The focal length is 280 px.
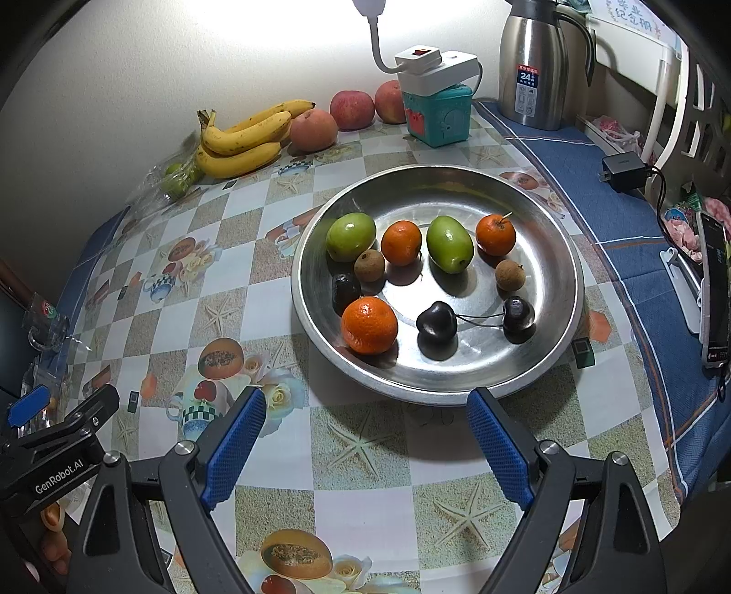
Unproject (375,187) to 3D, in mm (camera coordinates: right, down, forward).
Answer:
(12, -127, 261)

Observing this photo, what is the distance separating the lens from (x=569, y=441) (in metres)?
0.144

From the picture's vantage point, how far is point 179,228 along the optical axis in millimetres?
351

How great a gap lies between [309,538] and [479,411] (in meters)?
0.149

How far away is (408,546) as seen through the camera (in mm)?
133

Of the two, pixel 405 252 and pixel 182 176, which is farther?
pixel 182 176

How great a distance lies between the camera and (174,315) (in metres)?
0.266

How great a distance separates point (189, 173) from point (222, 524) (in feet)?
1.702

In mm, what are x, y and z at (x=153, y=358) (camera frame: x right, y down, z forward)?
(-233, 49, 244)

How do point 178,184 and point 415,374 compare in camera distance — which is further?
point 178,184

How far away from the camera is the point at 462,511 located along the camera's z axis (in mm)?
140

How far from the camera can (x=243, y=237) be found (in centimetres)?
30.1

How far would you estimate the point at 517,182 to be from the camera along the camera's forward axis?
0.270m

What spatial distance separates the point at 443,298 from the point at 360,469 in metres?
0.142

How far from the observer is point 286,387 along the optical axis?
0.205 meters

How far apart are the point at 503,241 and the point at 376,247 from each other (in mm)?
112

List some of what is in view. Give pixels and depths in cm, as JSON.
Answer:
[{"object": "table", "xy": [366, 439], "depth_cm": 17.7}, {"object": "metal dish", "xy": [539, 220], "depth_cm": 20.8}]

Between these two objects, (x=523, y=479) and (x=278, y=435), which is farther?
(x=278, y=435)
